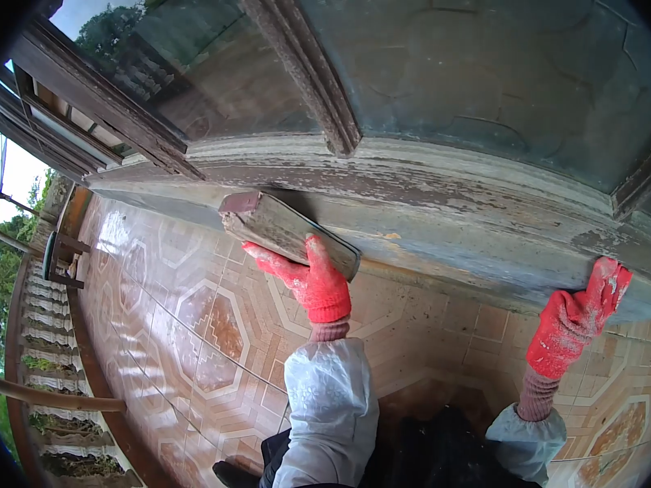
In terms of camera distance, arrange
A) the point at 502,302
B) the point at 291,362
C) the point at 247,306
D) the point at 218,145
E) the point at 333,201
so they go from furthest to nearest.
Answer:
the point at 247,306 > the point at 502,302 > the point at 291,362 > the point at 333,201 > the point at 218,145

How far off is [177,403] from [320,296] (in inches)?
27.89

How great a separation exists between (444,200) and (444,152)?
0.05 metres

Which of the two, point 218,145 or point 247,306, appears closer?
point 218,145

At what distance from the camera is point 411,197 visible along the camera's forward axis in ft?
0.63

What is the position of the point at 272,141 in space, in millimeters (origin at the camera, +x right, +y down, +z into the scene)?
(-45, -87, 196)

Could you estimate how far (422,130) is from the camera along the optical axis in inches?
5.35

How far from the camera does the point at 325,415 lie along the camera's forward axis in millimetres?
289

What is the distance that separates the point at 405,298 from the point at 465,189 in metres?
0.33

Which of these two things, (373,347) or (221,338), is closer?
(373,347)

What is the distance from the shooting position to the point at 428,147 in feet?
0.46

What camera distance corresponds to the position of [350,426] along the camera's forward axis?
28.3cm

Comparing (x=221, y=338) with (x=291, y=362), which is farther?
(x=221, y=338)

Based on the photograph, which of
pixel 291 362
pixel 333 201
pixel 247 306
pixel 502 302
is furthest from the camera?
pixel 247 306

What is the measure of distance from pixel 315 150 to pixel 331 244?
163 millimetres

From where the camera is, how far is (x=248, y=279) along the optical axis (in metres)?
0.59

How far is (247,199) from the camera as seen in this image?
245 millimetres

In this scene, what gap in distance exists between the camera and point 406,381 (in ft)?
1.28

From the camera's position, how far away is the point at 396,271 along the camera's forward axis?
1.519ft

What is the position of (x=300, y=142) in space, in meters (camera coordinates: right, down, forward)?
(-0.020, -0.080, 0.184)

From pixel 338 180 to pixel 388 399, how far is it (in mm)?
404

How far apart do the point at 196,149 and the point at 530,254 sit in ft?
1.24

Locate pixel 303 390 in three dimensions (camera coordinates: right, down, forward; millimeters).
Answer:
(-33, 207, 310)
